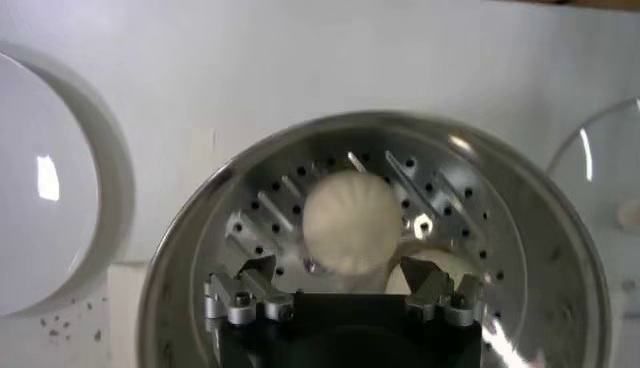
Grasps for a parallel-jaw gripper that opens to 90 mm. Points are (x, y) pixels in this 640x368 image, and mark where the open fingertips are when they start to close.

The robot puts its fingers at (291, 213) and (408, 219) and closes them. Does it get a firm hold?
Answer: Yes

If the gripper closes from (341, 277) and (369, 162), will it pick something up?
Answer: Yes

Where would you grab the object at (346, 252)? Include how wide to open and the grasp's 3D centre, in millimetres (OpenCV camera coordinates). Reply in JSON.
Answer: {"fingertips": [[295, 244], [405, 196]], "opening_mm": 90, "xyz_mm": [20, 25, 249]}

